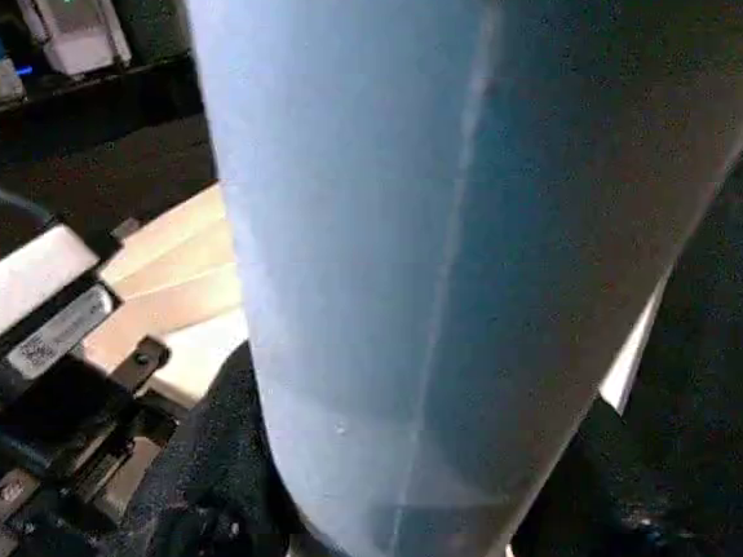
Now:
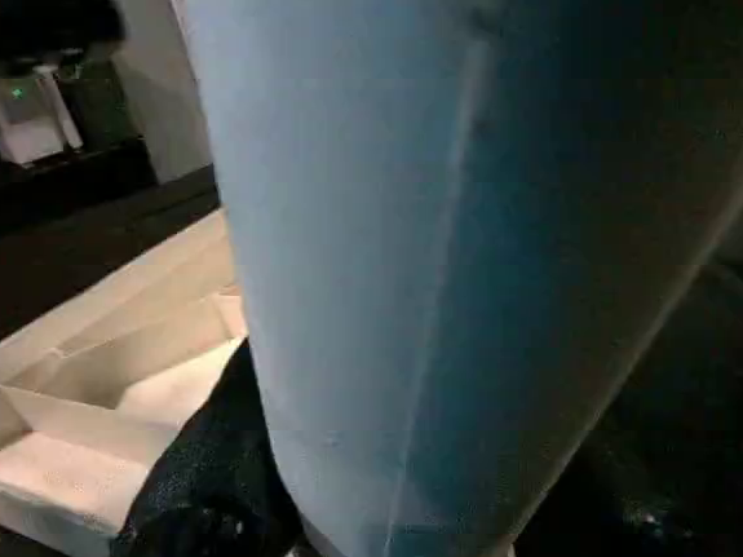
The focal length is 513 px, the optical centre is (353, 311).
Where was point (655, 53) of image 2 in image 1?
on the gripper
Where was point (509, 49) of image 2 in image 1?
on the gripper
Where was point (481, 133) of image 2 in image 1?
on the gripper
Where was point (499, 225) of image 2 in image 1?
on the gripper
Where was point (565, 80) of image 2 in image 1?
on the gripper
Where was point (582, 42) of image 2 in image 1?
on the gripper
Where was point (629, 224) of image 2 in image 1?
on the gripper
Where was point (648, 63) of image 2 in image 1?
on the gripper
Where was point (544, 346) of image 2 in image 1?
on the gripper
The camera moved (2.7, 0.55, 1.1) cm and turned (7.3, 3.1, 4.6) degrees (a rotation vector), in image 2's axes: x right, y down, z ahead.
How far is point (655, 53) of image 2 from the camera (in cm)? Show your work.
In image 1: it moves with the camera, so can't triangulate
Depth by eye ~ 3.2 cm
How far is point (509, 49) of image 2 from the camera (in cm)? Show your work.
In image 1: it moves with the camera, so can't triangulate
Depth by eye ~ 3.2 cm
